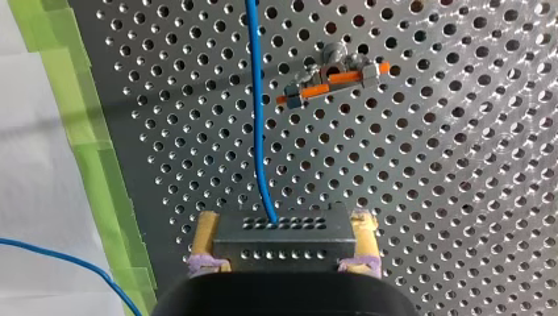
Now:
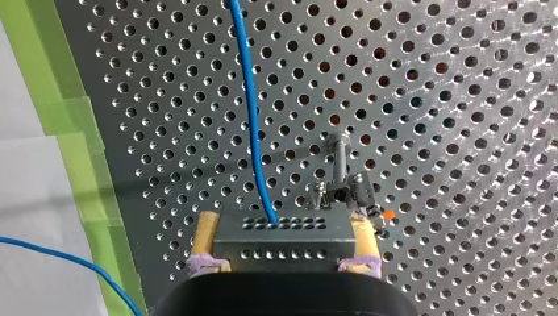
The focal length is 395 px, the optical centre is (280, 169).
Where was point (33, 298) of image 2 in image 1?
[25, 227]
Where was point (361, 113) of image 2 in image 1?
[358, 23]
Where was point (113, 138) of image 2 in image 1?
[99, 54]
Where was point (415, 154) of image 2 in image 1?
[414, 65]
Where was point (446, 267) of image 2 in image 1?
[443, 186]
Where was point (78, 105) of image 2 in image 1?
[61, 18]
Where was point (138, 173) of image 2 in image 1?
[126, 91]
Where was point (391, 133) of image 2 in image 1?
[390, 43]
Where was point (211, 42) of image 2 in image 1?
out of view
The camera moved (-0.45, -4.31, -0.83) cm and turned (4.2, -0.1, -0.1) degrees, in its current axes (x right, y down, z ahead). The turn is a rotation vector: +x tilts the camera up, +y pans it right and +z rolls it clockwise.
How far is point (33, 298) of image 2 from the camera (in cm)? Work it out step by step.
Match in image 1: (25, 227)
Lens distortion: small
Without the rotation = (25, 227) rotated by (-4.2, 0.1, 0.1) degrees = (22, 256)
Shift in y = 256 - 298 = -42 px
Pixels from centre = 256 - 169 = 87 px
Depth = (focal length × move down - pixels from centre × move ahead) / shift = (395 × (-4.31) - 87 × (-0.83)) / (-42) = (-1702.45 - (-72.21)) / (-42) = -1630.24 / (-42) = 38.8 cm
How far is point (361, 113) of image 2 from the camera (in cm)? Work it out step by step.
Match in image 1: (358, 23)
Lens distortion: small
Without the rotation = (358, 23) rotated by (-4.2, 0.1, 0.1) degrees = (357, 55)
Shift in y = 55 - 113 = -58 px
Pixels from centre = 55 - 169 = -114 px
Depth = (focal length × move down - pixels from centre × move ahead) / shift = (395 × (-4.31) - (-114) × (-0.83)) / (-58) = (-1702.45 - 94.62) / (-58) = -1797.07 / (-58) = 31.0 cm
